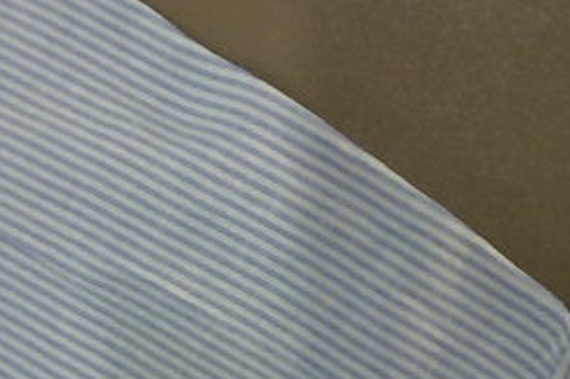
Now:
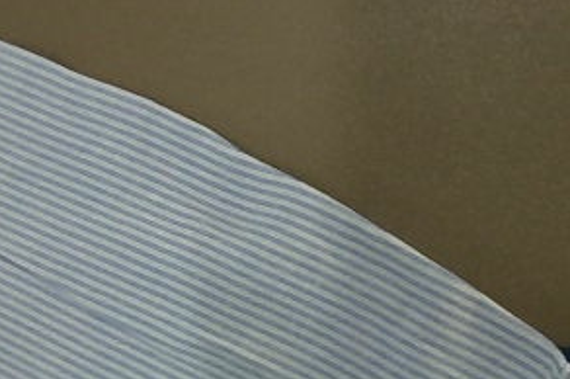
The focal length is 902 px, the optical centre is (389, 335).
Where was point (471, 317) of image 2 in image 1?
[463, 266]
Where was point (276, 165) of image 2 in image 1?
[232, 59]
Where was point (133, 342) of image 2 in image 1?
[38, 269]
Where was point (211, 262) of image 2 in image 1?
[143, 175]
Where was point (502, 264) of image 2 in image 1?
[506, 203]
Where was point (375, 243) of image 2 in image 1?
[350, 165]
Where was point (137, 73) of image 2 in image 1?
out of view
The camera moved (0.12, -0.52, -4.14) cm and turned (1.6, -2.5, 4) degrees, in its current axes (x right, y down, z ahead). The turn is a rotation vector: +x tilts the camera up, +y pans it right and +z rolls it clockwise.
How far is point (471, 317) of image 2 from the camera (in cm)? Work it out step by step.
In image 1: (463, 266)
Lens distortion: small
With the camera's turn undone = (463, 266) rotated by (-1.6, 2.5, -4) degrees = (498, 285)
Shift in y = 285 − 317 = -32 px
Pixels from centre = 285 − 335 = -50 px
Depth = (focal length × move down − pixels from centre × move ahead) / shift = (902 × (-0.52) − (-50) × (-4.14)) / (-32) = (-469.04 − 207) / (-32) = -676.04 / (-32) = 21.1 cm
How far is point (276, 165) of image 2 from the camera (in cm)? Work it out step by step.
In image 1: (232, 59)
Lens distortion: small
With the camera's turn undone = (232, 59) rotated by (-1.6, 2.5, -4) degrees = (256, 98)
Shift in y = 98 − 165 = -67 px
Pixels from centre = 98 − 335 = -237 px
Depth = (focal length × move down − pixels from centre × move ahead) / shift = (902 × (-0.52) − (-237) × (-4.14)) / (-67) = (-469.04 − 981.18) / (-67) = -1450.22 / (-67) = 21.6 cm
